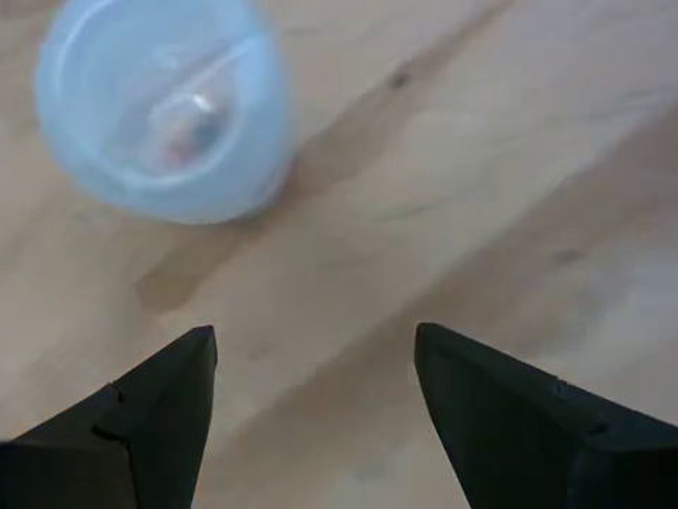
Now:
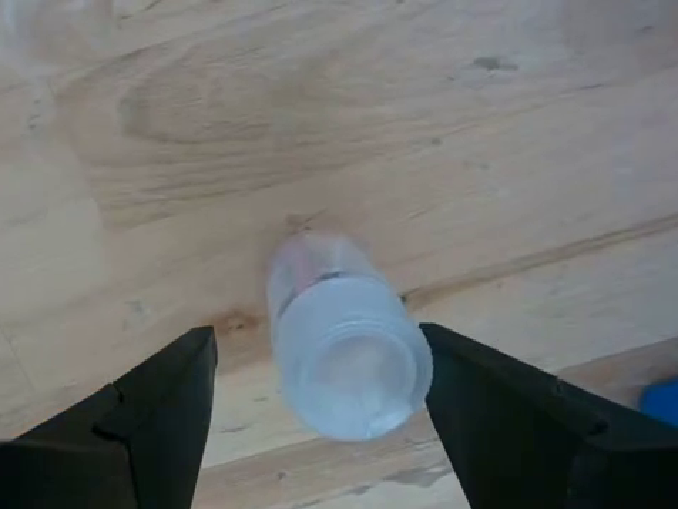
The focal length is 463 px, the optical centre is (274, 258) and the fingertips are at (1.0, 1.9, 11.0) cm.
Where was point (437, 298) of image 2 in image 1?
[449, 59]
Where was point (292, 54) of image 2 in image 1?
out of view
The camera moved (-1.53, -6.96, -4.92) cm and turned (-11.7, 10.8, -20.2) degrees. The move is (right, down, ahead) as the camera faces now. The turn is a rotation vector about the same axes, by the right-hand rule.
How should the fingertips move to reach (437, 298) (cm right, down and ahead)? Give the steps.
In image 1: (449, 59)
Lens distortion: small
Without the rotation = (449, 59) rotated by (11.7, -10.8, 20.2) degrees = (443, 19)
Parallax in y = 19 - 298 = -279 px
Pixels from centre = 19 - 258 = -239 px
Depth = (focal length · move down - pixels from centre · move ahead) / parallax = (463 · (-6.96) - (-239) · (-4.92)) / (-279) = (-3222.48 - 1175.88) / (-279) = -4398.36 / (-279) = 15.8 cm
Right of the camera = (x - centre x) · depth / focal length = (437 - 274) · 15.8 / 463 = 5.6 cm
Down from the camera = (y - centre y) · depth / focal length = (298 - 258) · 15.8 / 463 = 1.4 cm
Offset = (right, down, depth) - fingertips = (5.6, 1.4, 15.8) - (1.0, 1.9, 11.0) = (4.6, -0.5, 4.8) cm
Is that point where the fingertips would close? no
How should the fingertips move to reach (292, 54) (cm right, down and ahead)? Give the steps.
In image 1: out of view, so can't triangulate
Depth ≈ 13.1 cm
Right of the camera = (x - centre x) · depth / focal length = (292 - 274) · 13.1 / 463 = 0.5 cm
Down from the camera = (y - centre y) · depth / focal length = (54 - 258) · 13.1 / 463 = -5.8 cm
Offset = (right, down, depth) - fingertips = (0.5, -5.8, 13.1) - (1.0, 1.9, 11.0) = (-0.5, -7.7, 2.1) cm
Is that point where the fingertips would close? no
